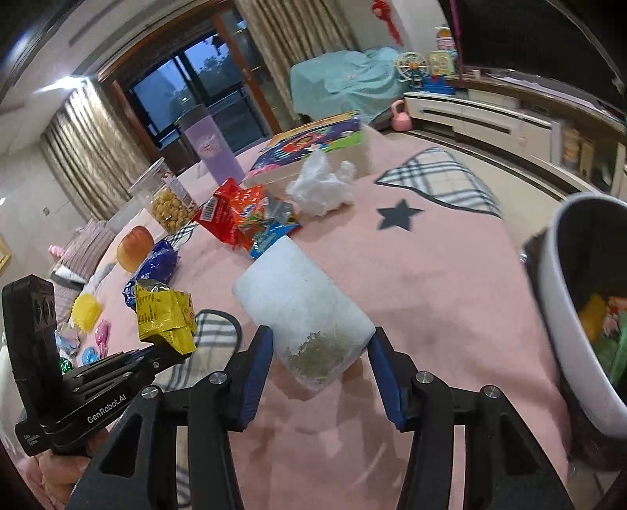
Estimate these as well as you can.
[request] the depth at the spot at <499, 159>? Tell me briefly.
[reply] Close to 94.4 cm.
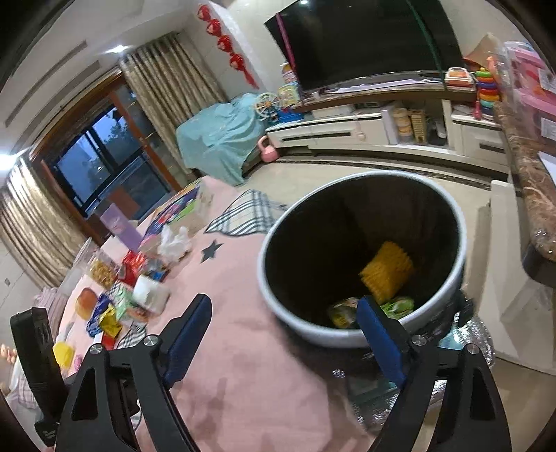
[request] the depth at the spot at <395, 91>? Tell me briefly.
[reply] Close to 78.8 cm.
